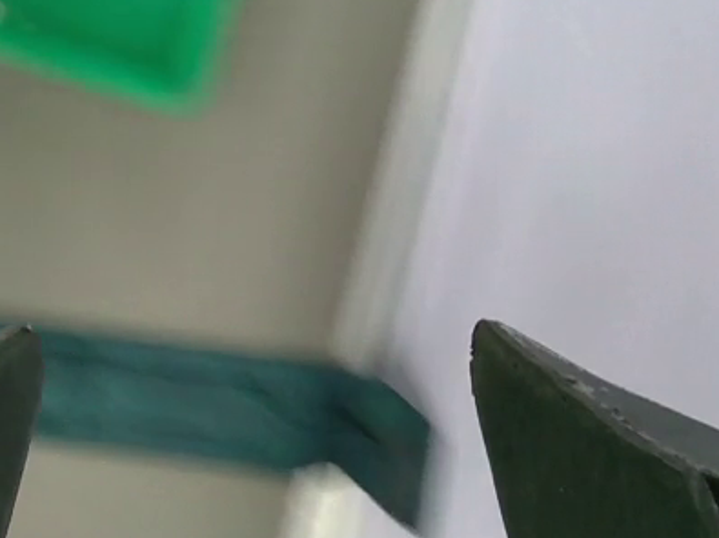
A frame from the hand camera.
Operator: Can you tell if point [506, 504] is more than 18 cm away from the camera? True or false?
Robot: False.
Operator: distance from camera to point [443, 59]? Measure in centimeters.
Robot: Roughly 45.8 cm.
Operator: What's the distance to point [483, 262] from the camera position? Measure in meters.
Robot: Roughly 0.394 m.
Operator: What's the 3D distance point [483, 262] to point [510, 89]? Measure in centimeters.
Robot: Roughly 10.1 cm.
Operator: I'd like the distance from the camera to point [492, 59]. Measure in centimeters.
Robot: Roughly 43.8 cm.
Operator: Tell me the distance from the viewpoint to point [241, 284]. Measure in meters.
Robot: Roughly 0.417 m.
